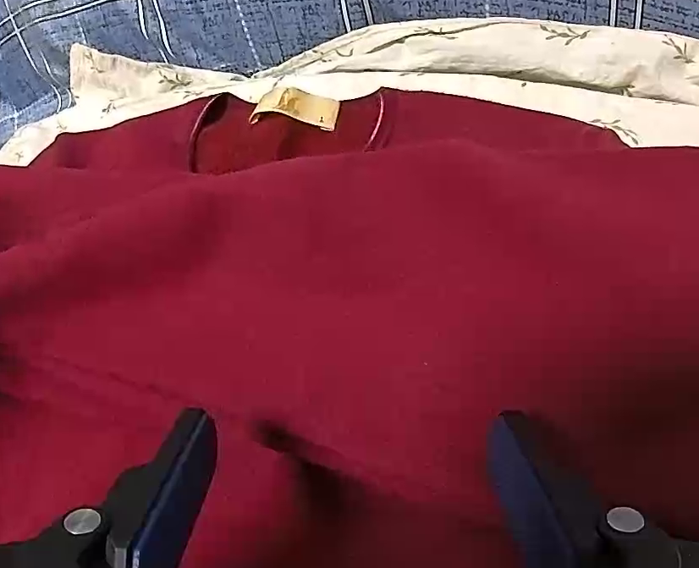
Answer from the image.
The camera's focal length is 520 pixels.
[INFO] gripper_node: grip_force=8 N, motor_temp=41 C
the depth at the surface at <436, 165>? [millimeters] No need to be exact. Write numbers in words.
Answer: One hundred seventy-four millimetres.
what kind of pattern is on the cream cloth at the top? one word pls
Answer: Leafy
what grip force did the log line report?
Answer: The log line reported a grip force of 8 N.
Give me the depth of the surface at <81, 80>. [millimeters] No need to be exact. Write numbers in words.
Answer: Three hundred thirty-nine millimetres.
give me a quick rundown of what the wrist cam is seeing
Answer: A dark red long garment is laid out flat and fills most of the view, with its neckline toward the top. Behind it are a cream cloth with small leafy sprigs and a blue patterned fabric. Two dark gripper fingers reach in from the bottom corners.
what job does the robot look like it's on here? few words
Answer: Folding or handling clothing
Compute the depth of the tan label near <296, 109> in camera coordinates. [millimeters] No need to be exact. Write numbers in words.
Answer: Two hundred fifty-four millimetres.
